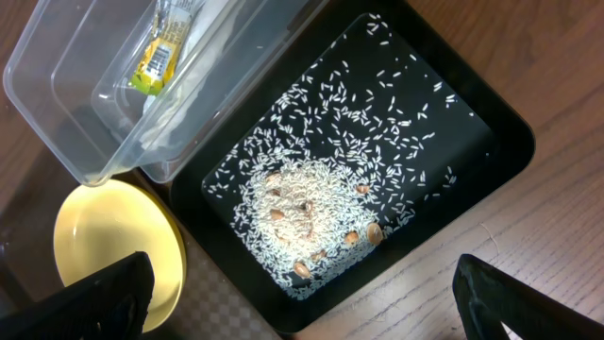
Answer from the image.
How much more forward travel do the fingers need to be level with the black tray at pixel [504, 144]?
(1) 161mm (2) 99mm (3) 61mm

1

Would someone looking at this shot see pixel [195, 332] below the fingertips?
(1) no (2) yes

2

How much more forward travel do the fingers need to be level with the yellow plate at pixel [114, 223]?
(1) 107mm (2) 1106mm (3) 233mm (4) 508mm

3

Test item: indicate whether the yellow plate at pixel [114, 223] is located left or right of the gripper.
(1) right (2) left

2

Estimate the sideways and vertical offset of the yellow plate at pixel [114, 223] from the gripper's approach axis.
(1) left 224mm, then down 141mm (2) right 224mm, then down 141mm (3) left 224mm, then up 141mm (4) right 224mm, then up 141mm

1

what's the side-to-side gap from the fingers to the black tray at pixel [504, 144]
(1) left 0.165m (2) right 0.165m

2

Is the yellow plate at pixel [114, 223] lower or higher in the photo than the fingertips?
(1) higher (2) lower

1

